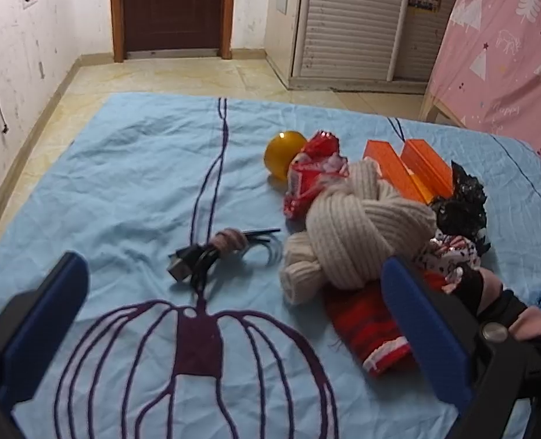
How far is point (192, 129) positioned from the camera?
0.337m

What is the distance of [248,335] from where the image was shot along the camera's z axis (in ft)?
0.634

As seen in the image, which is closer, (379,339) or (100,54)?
(379,339)

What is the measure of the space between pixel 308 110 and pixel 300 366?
11.65 inches

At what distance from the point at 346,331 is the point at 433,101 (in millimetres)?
1971

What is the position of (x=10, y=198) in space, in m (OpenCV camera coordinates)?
(-1.058, -0.047, 1.192)

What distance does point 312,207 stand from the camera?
8.62 inches

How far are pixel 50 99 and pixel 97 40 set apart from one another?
0.796m

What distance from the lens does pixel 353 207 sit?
0.199m

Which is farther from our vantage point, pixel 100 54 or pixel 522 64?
pixel 100 54

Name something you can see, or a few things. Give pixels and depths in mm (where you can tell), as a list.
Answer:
- blue sheet (125, 167): 282 mm
- red wrapper (314, 173): 225 mm
- yellow ball (282, 153): 278 mm
- black cable (212, 257)
- crumpled black bag (465, 205): 240 mm

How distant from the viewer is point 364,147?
35.4 centimetres

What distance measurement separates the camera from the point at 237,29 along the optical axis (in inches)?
94.29

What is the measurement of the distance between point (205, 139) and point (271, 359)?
0.217 meters

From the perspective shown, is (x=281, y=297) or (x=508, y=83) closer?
(x=281, y=297)

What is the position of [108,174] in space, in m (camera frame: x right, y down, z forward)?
(-0.133, -0.034, 0.272)

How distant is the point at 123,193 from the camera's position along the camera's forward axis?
10.24 inches

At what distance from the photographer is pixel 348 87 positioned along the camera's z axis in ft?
7.429
